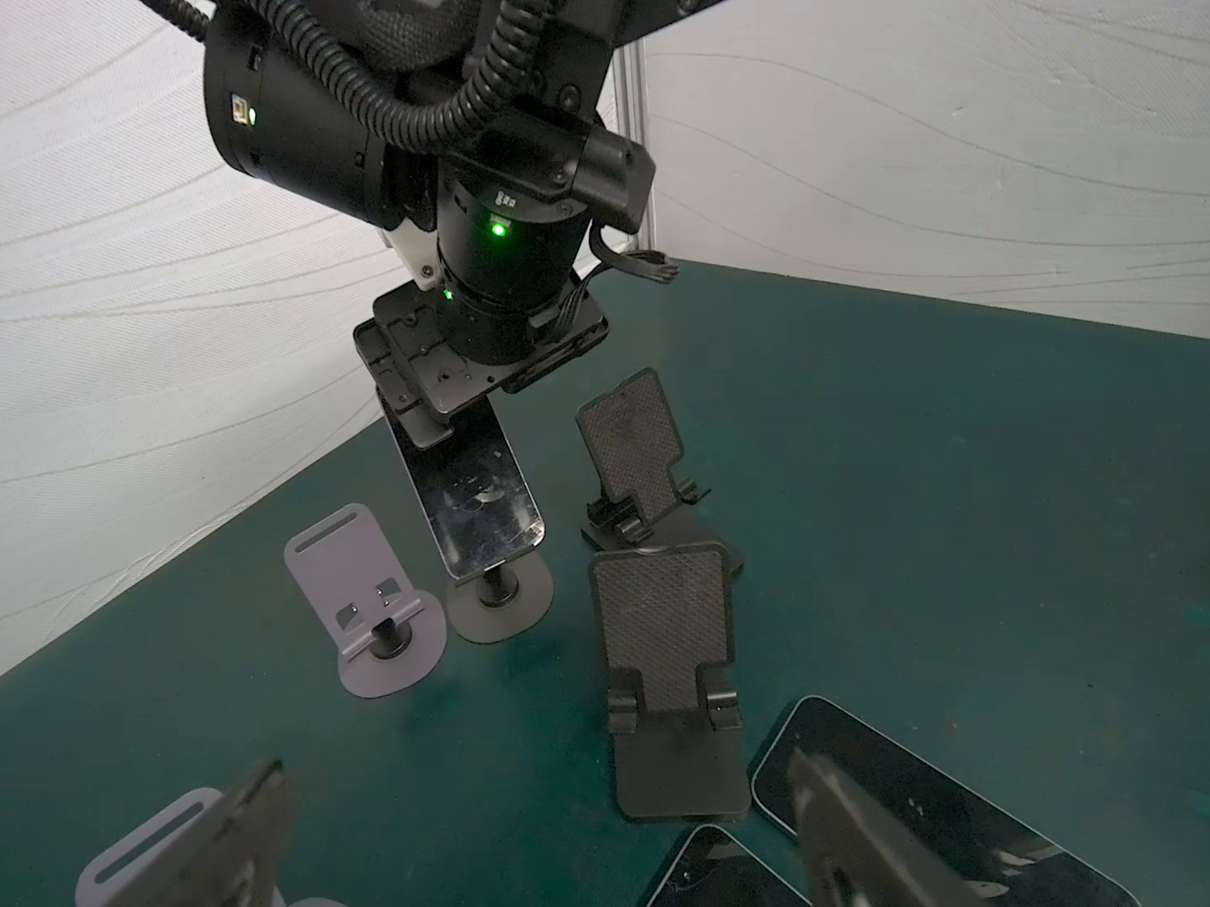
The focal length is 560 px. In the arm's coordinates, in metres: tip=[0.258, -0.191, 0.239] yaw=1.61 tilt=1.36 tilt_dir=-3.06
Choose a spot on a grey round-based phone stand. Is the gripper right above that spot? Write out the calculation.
Grey round-based phone stand: at (495, 607)
Where the gripper would land: below the image
Error right in the image ≈ -0.074 m
Error up in the image ≈ 0.224 m
Image right, in the arm's axes = (cos(yaw), sin(yaw)) = (cos(1.61), sin(1.61)) = (-0.039, 0.999)
Image up, in the arm's axes = (-sin(yaw), cos(yaw)) = (-0.999, -0.039)
Move = error right · image right + error up · image up = -0.074 · (-0.039, 0.999) + 0.224 · (-0.999, -0.039) = (-0.221, -0.083) m
Goal = tip + move = (0.258, -0.191) + (-0.221, -0.083) = (0.037, -0.274) m
Distance to move = √((-0.221)² + (-0.083)²) = 0.236 m
Lined up (within 0.02 m)? 0.236 ≥ 0.02, so no
